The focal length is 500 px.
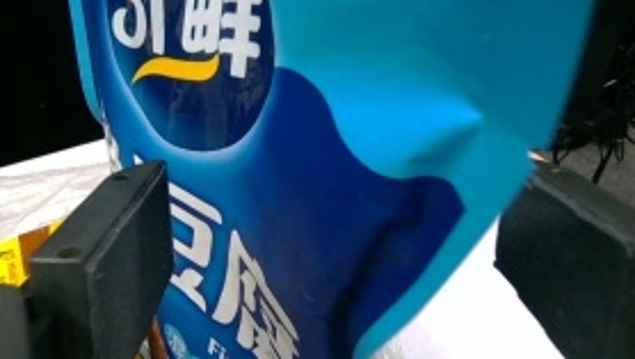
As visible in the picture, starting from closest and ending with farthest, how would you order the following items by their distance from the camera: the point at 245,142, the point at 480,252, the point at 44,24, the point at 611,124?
the point at 245,142 < the point at 480,252 < the point at 44,24 < the point at 611,124

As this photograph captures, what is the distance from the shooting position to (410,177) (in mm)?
71

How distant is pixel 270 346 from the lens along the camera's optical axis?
119 mm

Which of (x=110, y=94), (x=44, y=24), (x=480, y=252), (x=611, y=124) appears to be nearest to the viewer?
(x=110, y=94)

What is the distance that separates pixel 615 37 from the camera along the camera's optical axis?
1327 mm

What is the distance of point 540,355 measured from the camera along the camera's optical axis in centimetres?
27.7

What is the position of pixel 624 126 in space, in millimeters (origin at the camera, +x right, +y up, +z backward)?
(927, 160, -1532)

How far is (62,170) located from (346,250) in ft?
1.167

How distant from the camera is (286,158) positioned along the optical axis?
0.316 feet

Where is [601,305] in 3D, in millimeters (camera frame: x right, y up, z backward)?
(41, -18, -75)

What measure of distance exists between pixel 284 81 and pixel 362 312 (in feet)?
0.145

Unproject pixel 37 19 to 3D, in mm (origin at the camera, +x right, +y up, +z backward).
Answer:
(-626, 357, -1058)

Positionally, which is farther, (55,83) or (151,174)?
(55,83)

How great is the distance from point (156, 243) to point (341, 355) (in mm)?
42

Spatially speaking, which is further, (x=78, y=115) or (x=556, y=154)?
(x=556, y=154)

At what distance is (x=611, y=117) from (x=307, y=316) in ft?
5.433

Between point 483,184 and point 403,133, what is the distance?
13 millimetres

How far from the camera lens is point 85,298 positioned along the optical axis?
6.5 centimetres

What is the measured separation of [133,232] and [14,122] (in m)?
1.319

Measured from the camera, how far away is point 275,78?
0.307ft

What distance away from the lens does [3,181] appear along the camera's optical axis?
350 millimetres

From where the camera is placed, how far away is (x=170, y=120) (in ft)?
0.412

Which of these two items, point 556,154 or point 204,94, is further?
point 556,154
